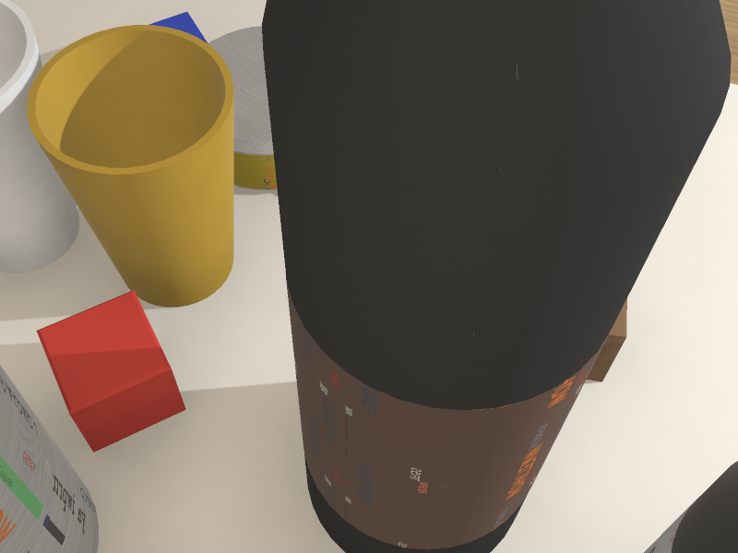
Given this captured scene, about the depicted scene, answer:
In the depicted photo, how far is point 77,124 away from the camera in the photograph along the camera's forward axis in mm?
357

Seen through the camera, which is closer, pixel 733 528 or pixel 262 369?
pixel 733 528

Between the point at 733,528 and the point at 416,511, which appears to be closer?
the point at 733,528

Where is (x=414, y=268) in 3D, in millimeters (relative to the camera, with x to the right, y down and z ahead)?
(8, -1, 165)

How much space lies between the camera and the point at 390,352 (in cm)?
19.5

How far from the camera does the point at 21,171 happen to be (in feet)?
1.168

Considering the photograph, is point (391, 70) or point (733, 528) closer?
point (391, 70)

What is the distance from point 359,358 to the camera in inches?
8.11

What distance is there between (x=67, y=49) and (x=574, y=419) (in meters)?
0.251

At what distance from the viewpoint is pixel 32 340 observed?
394 mm

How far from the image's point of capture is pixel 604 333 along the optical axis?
21.1 cm

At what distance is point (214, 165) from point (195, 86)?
0.156 ft

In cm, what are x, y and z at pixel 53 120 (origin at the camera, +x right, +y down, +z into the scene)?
(-11.9, -5.9, 34.0)

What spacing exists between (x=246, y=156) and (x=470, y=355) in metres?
0.251

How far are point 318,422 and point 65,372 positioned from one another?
0.417 feet

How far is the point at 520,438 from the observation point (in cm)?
23.6

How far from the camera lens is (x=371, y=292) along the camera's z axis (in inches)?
7.05
